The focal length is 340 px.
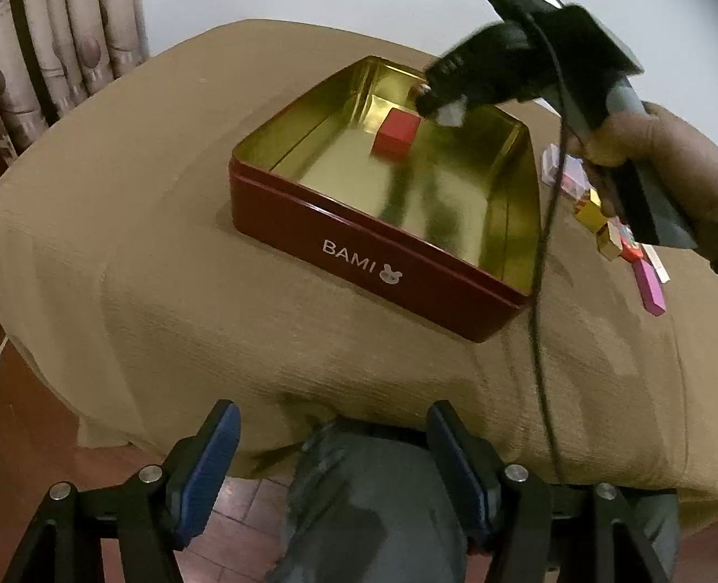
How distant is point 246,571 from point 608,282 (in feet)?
2.210

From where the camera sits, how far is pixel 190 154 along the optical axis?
23.2cm

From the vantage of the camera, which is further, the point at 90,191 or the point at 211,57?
the point at 211,57

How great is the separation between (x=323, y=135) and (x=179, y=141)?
125mm

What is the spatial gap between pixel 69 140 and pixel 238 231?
0.256m

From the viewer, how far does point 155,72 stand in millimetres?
304

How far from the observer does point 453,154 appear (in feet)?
0.976

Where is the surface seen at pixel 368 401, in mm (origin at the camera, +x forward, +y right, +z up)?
(173, 6, -59)

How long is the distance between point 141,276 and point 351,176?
166 mm

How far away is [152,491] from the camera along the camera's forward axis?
0.057 metres

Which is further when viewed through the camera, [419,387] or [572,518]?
[419,387]

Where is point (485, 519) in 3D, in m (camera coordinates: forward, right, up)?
(0.060, 0.031, -0.051)

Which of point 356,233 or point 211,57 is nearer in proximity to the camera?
point 356,233

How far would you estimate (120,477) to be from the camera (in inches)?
17.92

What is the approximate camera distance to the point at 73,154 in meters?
0.215

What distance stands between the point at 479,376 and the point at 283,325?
0.383ft

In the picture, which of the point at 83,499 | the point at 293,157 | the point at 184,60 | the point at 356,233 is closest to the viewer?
the point at 83,499

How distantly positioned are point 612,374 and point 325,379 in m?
0.230

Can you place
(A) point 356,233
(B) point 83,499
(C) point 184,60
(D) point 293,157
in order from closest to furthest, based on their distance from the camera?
(B) point 83,499
(A) point 356,233
(D) point 293,157
(C) point 184,60

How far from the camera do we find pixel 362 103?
30.0 cm

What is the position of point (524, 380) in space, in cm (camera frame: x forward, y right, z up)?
(19.0, 10.7, -5.5)

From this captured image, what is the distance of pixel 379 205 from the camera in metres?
0.238

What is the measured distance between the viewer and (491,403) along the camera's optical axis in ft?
0.586
